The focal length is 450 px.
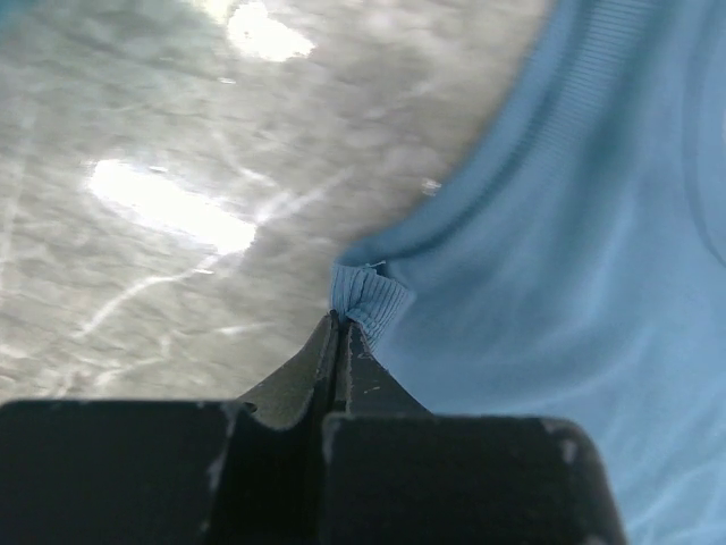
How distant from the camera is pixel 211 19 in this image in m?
0.145

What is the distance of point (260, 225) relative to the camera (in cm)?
17.3

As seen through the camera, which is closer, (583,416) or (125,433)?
(125,433)

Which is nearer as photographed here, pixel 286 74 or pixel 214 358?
pixel 286 74

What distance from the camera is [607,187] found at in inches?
7.07

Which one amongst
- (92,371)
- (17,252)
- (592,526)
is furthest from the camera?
(92,371)

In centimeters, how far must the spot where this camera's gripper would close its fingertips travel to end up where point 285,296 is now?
4.6

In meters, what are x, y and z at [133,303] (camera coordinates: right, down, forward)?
(-0.094, 0.012, 0.182)

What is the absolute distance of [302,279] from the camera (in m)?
0.184

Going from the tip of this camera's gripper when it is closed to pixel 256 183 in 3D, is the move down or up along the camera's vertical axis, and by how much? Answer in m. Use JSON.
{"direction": "up", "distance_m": 0.052}

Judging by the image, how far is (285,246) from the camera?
0.583 ft

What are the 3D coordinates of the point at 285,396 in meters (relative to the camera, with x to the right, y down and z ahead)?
(-0.014, 0.022, 0.082)

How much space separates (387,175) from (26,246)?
14.2 cm

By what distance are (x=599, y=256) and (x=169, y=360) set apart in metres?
0.192

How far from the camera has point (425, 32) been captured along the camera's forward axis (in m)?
0.152

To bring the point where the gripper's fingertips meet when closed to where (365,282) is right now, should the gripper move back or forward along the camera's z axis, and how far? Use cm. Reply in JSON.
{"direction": "forward", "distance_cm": 2.6}

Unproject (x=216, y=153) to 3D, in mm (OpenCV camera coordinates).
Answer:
(-53, -44, 162)

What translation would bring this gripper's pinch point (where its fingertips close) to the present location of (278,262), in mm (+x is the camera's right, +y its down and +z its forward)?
(-28, -23, 31)

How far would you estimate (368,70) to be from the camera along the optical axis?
0.509 ft

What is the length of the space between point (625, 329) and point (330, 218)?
0.484 feet

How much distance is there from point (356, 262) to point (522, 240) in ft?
0.231

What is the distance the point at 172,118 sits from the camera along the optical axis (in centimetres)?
15.6

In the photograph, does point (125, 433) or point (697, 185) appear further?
point (697, 185)

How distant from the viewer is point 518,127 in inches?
6.58

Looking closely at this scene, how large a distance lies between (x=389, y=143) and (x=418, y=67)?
28mm

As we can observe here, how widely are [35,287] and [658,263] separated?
0.863 feet

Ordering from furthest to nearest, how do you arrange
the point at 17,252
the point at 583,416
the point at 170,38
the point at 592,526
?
the point at 583,416 > the point at 17,252 > the point at 170,38 > the point at 592,526
